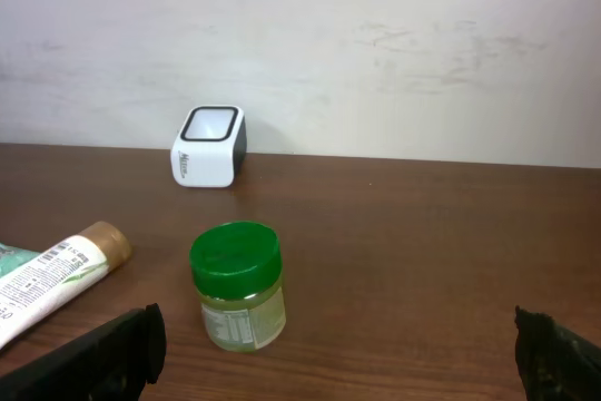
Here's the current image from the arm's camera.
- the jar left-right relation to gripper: left
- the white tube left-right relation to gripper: left
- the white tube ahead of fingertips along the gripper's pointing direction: 16.4 centimetres
